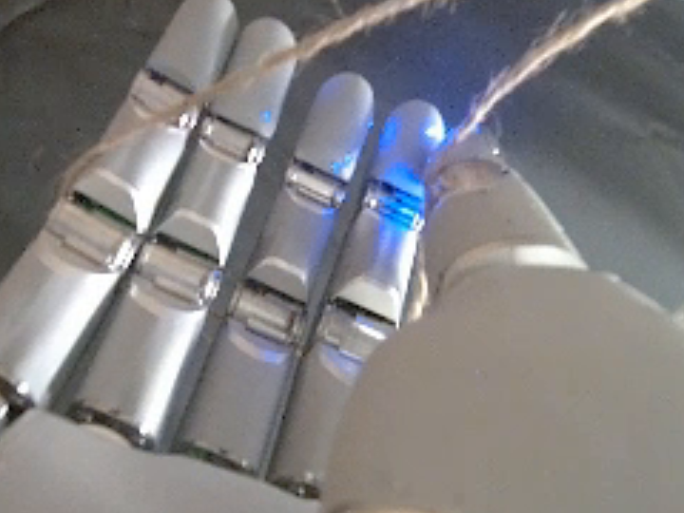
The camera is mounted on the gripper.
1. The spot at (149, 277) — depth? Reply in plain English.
It's roughly 10.4 cm from the lens.
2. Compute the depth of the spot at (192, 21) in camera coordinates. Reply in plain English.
About 13.0 cm.
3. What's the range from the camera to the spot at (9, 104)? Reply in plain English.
It's roughly 38.0 cm from the lens.
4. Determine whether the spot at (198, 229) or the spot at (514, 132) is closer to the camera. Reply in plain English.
The closer one is the spot at (198, 229).
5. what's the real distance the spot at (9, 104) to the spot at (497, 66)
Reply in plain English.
I'd say 45.3 cm.
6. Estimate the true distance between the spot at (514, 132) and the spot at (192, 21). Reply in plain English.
The distance is about 54.4 cm.
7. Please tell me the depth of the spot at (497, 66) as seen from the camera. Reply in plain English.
Its depth is about 65.4 cm.
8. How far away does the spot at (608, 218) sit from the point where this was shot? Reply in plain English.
68.1 cm.
